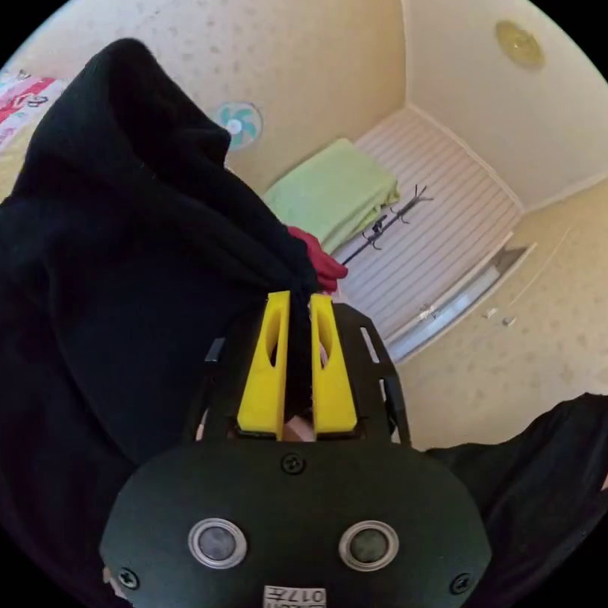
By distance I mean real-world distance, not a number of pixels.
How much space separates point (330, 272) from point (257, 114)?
1.464 m

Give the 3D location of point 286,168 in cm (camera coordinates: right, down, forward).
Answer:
(-24.3, -180.8, 246.4)

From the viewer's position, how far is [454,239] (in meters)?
2.427

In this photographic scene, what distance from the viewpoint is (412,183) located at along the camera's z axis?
2.520m

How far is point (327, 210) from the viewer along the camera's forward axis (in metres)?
2.439

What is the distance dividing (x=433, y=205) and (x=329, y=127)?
1.813m

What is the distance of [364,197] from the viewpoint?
2.359 metres

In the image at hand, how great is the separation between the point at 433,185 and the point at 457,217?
586mm

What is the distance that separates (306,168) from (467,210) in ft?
7.858

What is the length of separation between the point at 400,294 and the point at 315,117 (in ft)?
8.457

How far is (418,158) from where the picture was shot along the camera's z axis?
96.06 inches

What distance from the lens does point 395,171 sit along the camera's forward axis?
256.7cm

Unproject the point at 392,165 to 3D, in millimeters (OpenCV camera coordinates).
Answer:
(1336, -2063, 2573)

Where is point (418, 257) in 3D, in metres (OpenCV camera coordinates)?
(1.600, -0.636, 2.619)

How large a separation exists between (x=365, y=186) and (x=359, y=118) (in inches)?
46.78

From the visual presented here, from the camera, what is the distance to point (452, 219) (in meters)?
2.403

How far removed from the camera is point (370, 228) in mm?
2641

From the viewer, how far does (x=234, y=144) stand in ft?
4.534
